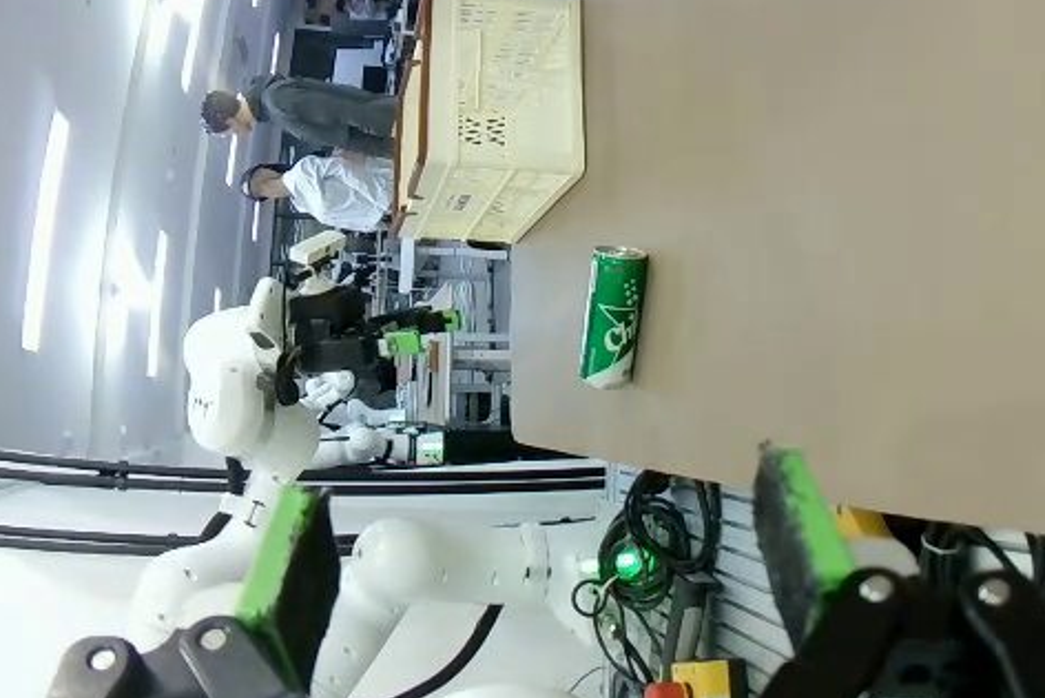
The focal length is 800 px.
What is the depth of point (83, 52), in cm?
362.7
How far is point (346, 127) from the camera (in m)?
3.585
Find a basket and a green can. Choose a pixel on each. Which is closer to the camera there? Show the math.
Basket: pixel (492, 91), depth ≈ 93.9 cm
Green can: pixel (621, 269), depth ≈ 76.4 cm
Depths: 76.4 < 93.9
Closer to the camera: green can
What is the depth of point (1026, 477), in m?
0.309
